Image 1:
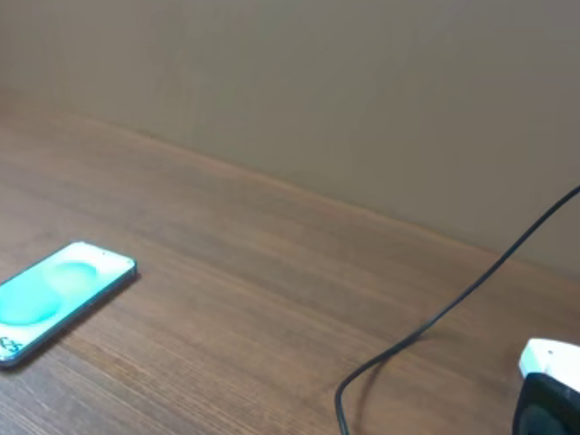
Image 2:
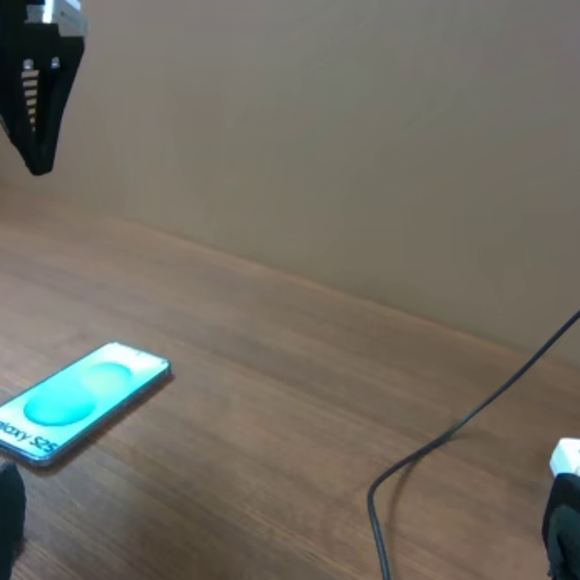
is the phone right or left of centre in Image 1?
Left
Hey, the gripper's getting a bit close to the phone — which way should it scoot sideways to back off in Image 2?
Right
